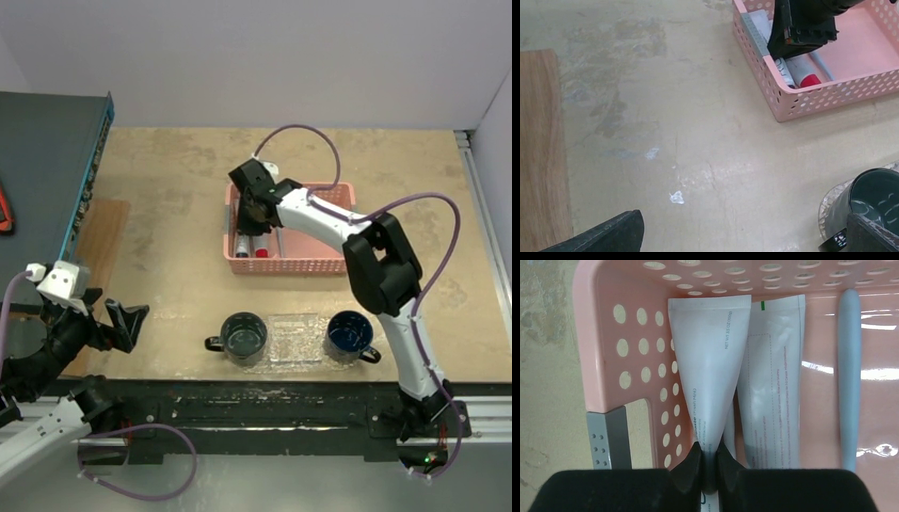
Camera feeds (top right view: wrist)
Input: Should the end effector go left or right so it's aligned with the green mug seen at (888, 204)?
Output: Right.
Input: How much reach is still needed along the approach axis to get level with the green mug seen at (888, 204)?
Output: 156 mm.
